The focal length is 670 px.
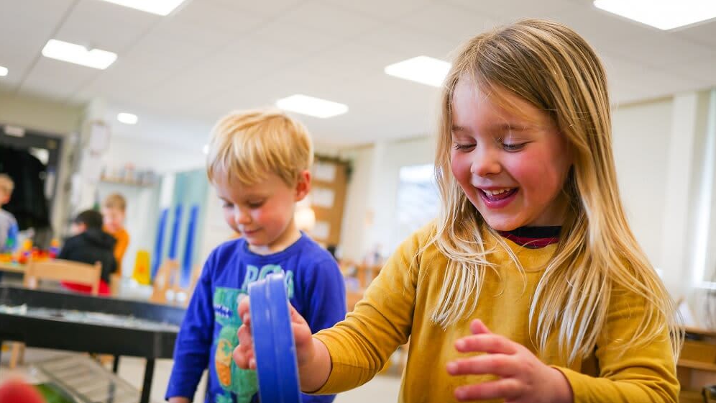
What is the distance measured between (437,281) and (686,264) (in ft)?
18.0

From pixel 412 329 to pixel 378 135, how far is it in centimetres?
852

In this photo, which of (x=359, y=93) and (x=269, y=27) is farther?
(x=359, y=93)

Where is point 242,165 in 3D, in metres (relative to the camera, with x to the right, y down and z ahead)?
(-0.25, -0.08, 1.43)

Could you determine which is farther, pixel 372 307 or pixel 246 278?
pixel 246 278

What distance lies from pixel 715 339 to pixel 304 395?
4608 mm

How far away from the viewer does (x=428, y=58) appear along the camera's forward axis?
5.42m

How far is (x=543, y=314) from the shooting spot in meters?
0.79

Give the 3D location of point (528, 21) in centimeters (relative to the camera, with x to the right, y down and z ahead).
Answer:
(23, -24, 89)

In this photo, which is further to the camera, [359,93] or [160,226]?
[160,226]

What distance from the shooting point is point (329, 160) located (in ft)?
34.4

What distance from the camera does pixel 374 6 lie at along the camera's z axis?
14.3 ft

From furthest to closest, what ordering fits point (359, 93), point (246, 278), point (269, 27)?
1. point (359, 93)
2. point (269, 27)
3. point (246, 278)

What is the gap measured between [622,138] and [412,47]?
2.49 metres

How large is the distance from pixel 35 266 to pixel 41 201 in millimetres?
5631

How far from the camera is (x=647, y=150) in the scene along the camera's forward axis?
613 cm

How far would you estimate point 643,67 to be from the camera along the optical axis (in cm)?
517

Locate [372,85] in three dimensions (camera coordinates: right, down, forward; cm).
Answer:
(14, -111, 648)

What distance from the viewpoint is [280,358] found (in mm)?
543

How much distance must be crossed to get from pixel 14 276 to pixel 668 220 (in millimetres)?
5530

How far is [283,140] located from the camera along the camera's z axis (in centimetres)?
152

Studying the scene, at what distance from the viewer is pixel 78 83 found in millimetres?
7918

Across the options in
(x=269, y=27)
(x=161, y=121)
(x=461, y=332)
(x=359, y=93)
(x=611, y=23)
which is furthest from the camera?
(x=161, y=121)
